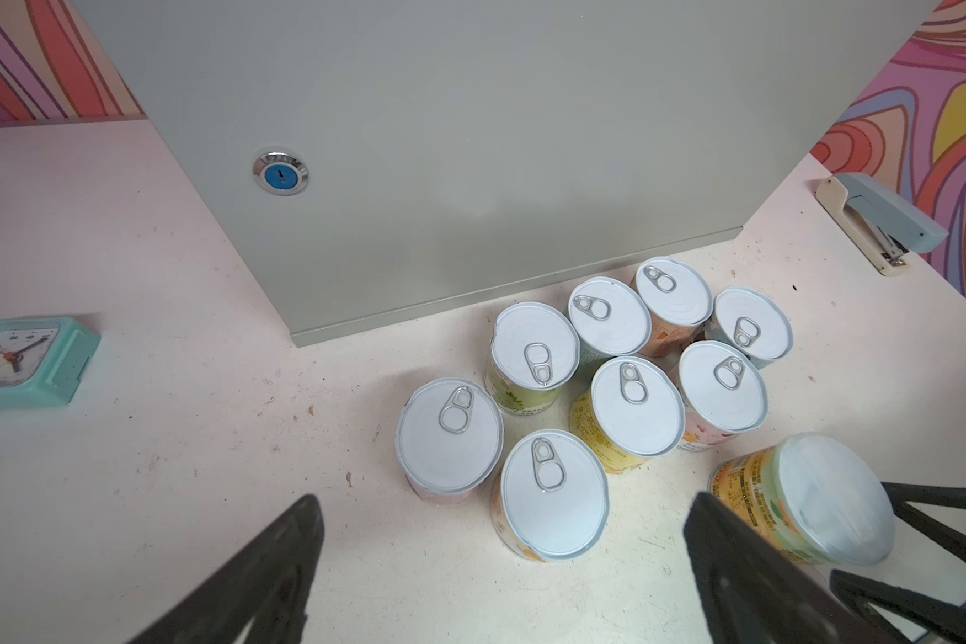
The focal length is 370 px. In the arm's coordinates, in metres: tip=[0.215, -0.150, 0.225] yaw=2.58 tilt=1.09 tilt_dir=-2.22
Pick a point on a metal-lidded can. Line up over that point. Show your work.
Metal-lidded can: pixel (552, 488)
Where the gripper would land: (452, 565)
Error right in the picture ≈ 0.061 m
Error up in the picture ≈ 0.037 m
Picture right, in the arm's axes = (cos(yaw), sin(yaw)) = (cos(2.58), sin(2.58)) = (-0.846, 0.533)
Picture up, in the arm's axes = (-sin(yaw), cos(yaw)) = (-0.533, -0.846)
Move = error right × picture right + error up × picture up = 0.061 × (-0.846, 0.533) + 0.037 × (-0.533, -0.846) = (-0.071, 0.001) m
Target = tip + move = (0.215, -0.150) + (-0.071, 0.001) = (0.144, -0.149) m
Length of the move = √((-0.071)² + 0.001²) = 0.071 m
Lined up before the move (within 0.02 m)? 0.071 ≥ 0.02, so no
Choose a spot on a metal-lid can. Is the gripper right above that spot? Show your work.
Metal-lid can: pixel (626, 417)
Where the gripper would land: (452, 565)
Error right in the picture ≈ 0.122 m
Error up in the picture ≈ 0.084 m
Picture right, in the arm's axes = (cos(yaw), sin(yaw)) = (cos(2.58), sin(2.58)) = (-0.846, 0.533)
Picture up, in the arm's axes = (-sin(yaw), cos(yaw)) = (-0.533, -0.846)
Move = error right × picture right + error up × picture up = 0.122 × (-0.846, 0.533) + 0.084 × (-0.533, -0.846) = (-0.148, -0.006) m
Target = tip + move = (0.215, -0.150) + (-0.148, -0.006) = (0.067, -0.156) m
Length of the move = √((-0.148)² + (-0.006)²) = 0.148 m
Lined up (within 0.02 m)? 0.148 ≥ 0.02, so no
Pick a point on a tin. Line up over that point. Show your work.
Tin: pixel (670, 286)
Where the gripper would land: (452, 565)
Error right in the picture ≈ 0.188 m
Error up in the picture ≈ 0.204 m
Picture right, in the arm's axes = (cos(yaw), sin(yaw)) = (cos(2.58), sin(2.58)) = (-0.846, 0.533)
Picture up, in the arm's axes = (-sin(yaw), cos(yaw)) = (-0.533, -0.846)
Move = error right × picture right + error up × picture up = 0.188 × (-0.846, 0.533) + 0.204 × (-0.533, -0.846) = (-0.268, -0.072) m
Target = tip + move = (0.215, -0.150) + (-0.268, -0.072) = (-0.053, -0.222) m
Length of the move = √((-0.268)² + (-0.072)²) = 0.278 m
Lined up before the move (within 0.02 m)? 0.278 ≥ 0.02, so no
